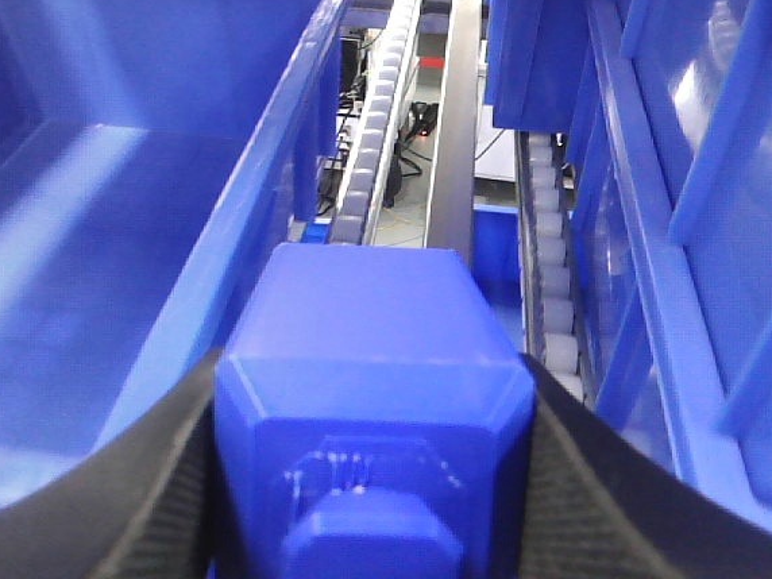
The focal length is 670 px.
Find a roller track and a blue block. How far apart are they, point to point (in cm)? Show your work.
Roller track: pixel (379, 134), depth: about 69.4 cm
Blue block: pixel (366, 323), depth: about 10.9 cm
Difference in the image plane: about 11.9 cm
Depth difference = 69.4 - 10.9 = 58.5 cm
Total distance = sqrt(difference in the image plane^2 + depth difference^2) = sqrt(11.9^2 + 58.5^2) = 59.7 cm
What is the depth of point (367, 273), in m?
0.137
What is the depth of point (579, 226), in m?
0.558
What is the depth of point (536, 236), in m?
0.583
